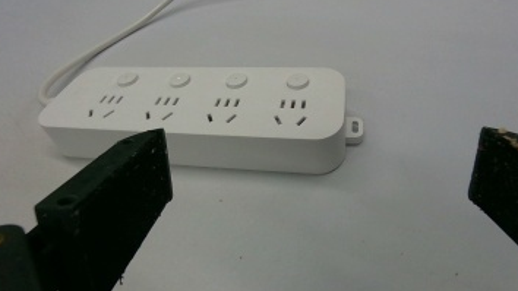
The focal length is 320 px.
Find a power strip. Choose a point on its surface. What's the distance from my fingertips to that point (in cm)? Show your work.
Where the fingertips would meet: pixel (312, 139), depth ≈ 11.2 cm
Power strip: pixel (198, 117), depth ≈ 19.5 cm
Ahead = object depth − fingertip depth = 19.5 − 11.2 = 8.3 cm
Right of the fingertips ≈ -6.3 cm
Down from the fingertips ≈ -0.9 cm
Straight-line distance = √(ahead² + right² + down²) = √(8.3² + (-6.3)² + (-0.9)²) = 10.5 cm
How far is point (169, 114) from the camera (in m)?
0.199
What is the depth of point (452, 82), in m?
0.239
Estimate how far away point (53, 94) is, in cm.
28.0
